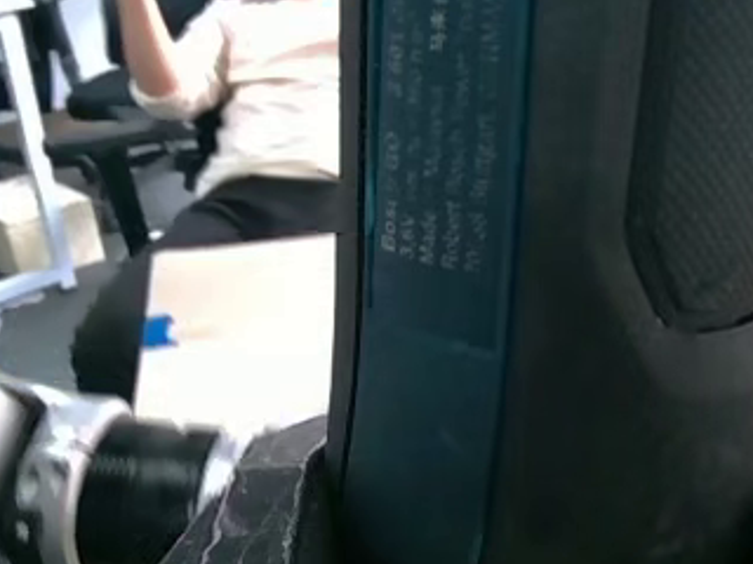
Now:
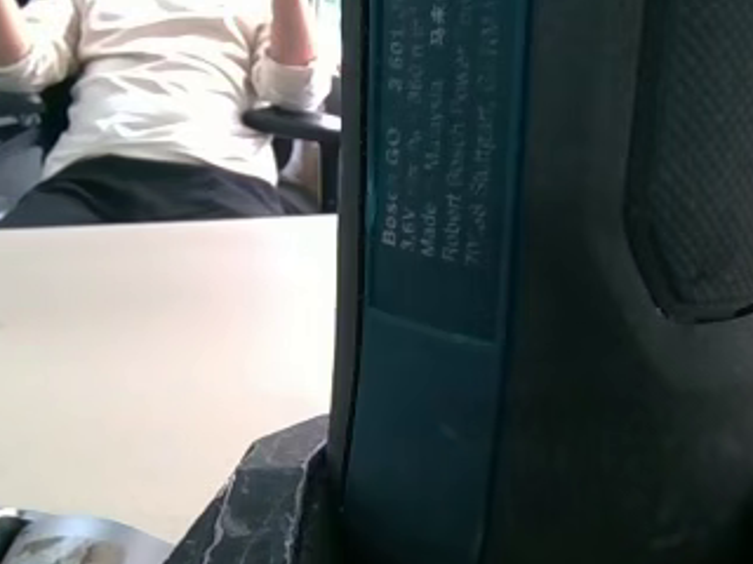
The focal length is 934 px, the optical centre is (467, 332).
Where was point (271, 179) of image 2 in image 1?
hidden
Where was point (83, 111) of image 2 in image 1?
[229, 135]
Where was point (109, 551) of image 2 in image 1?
hidden
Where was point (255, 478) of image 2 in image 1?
on the gripper
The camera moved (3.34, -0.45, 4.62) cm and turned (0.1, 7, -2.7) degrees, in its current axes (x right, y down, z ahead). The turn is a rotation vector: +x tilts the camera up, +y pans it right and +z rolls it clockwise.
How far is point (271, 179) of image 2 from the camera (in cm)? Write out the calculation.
Same point in image 1: hidden, so can't triangulate
Estimated depth ≈ 145.8 cm
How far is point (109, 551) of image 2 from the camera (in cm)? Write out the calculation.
Same point in image 1: hidden, so can't triangulate
Estimated depth ≈ 22.5 cm
